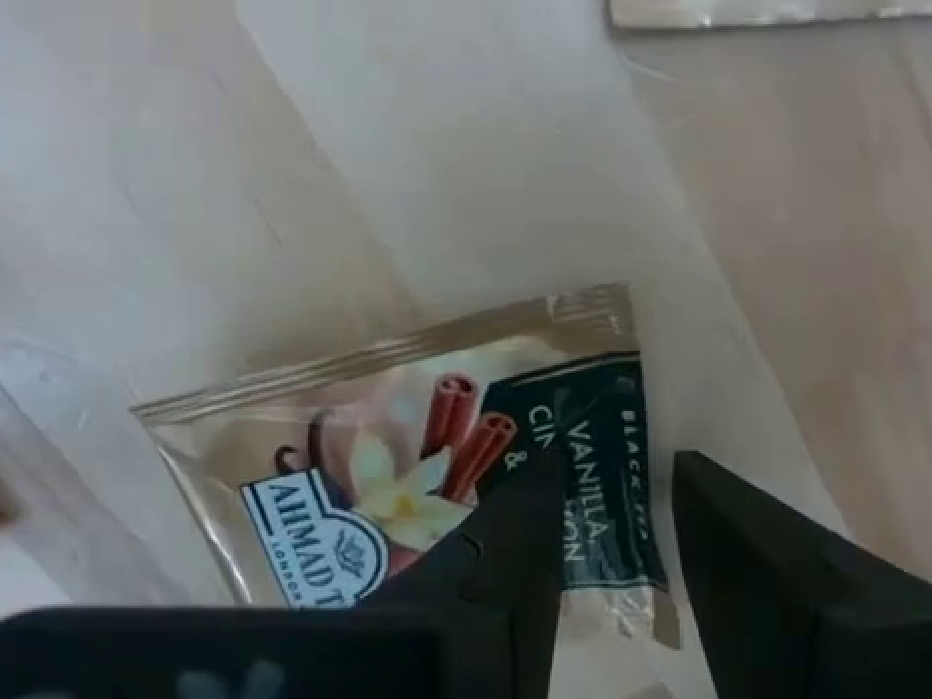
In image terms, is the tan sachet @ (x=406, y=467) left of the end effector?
Yes.
